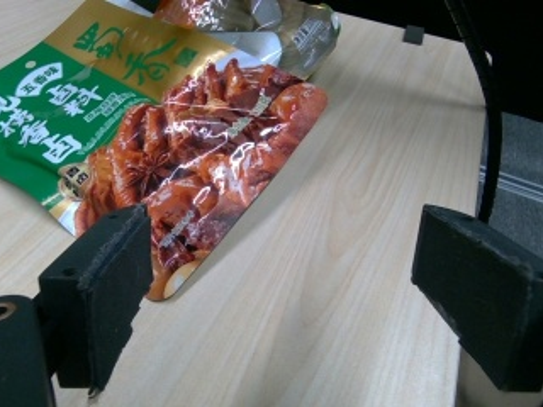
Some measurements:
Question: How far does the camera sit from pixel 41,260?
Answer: Estimated at 18.2 centimeters.

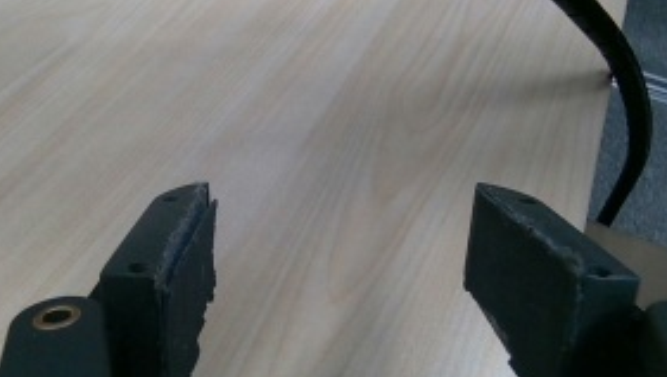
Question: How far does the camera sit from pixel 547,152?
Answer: Estimated at 21.0 centimeters.

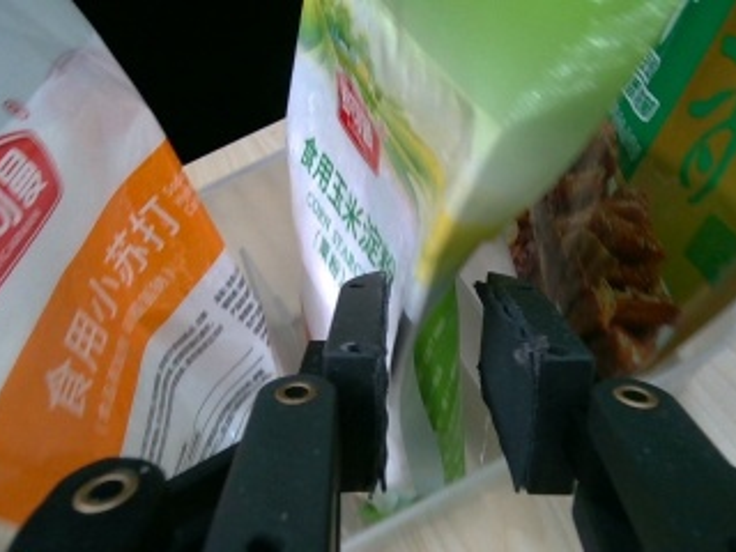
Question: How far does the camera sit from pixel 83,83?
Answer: Estimated at 14.2 centimeters.

